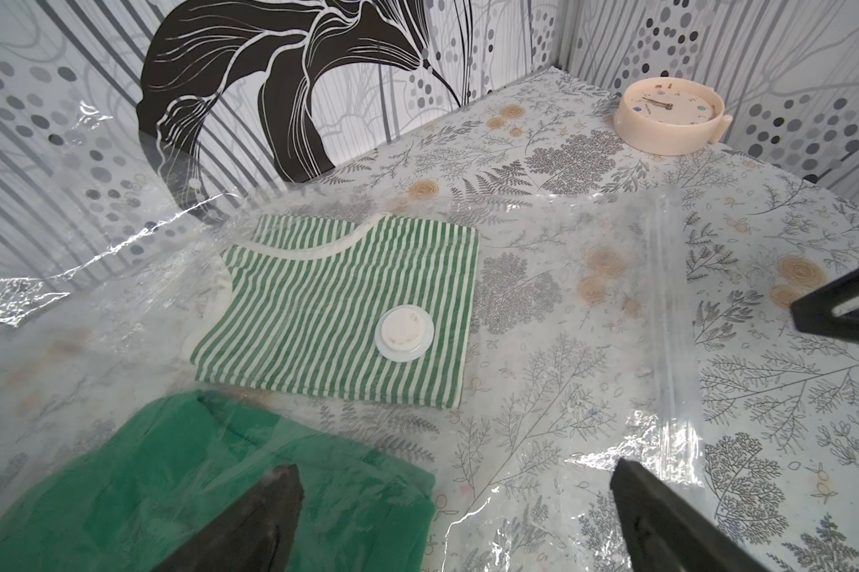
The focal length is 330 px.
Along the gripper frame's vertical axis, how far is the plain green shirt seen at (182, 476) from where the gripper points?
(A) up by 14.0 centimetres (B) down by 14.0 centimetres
B
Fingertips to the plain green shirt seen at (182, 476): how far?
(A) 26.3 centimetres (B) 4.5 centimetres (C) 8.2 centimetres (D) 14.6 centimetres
A
